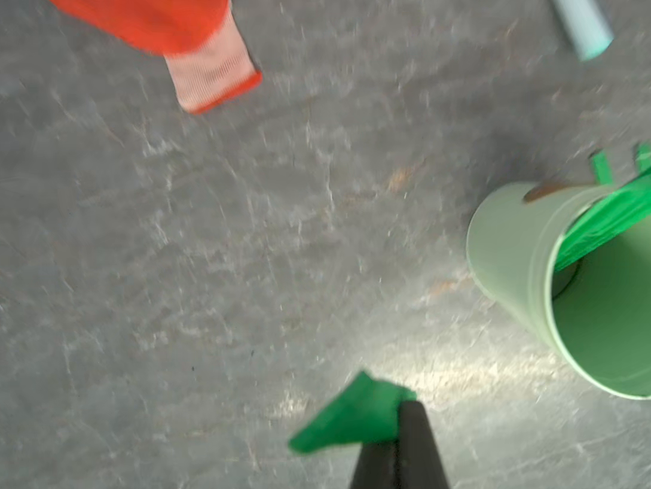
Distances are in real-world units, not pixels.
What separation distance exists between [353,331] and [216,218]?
0.152m

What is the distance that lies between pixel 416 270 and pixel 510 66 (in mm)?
190

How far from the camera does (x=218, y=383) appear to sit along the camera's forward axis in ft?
1.273

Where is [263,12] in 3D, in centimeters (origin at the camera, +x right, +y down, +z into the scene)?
(-5.2, -18.7, 34.1)

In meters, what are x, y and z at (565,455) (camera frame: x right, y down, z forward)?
(0.226, 0.184, 0.370)

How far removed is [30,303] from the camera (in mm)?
393

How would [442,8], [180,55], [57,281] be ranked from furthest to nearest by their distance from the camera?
[57,281]
[180,55]
[442,8]

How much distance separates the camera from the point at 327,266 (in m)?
0.365

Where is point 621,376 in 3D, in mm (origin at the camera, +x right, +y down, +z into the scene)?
(165, 69, 211)

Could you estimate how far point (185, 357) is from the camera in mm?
387

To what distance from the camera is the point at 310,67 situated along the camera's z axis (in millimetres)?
343

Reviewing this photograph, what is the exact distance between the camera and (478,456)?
14.85 inches

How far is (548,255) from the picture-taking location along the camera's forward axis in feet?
0.638

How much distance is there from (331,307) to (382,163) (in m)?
0.128

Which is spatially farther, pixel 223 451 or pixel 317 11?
pixel 223 451

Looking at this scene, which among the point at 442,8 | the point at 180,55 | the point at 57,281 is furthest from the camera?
the point at 57,281

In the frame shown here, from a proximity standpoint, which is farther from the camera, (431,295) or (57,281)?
(57,281)

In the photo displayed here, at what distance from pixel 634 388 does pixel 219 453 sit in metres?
0.336

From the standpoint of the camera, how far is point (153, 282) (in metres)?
0.381

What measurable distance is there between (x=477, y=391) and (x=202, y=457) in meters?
0.252

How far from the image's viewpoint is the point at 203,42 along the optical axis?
0.342 metres

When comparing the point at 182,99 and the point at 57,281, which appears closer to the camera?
the point at 182,99

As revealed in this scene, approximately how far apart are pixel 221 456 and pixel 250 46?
338mm
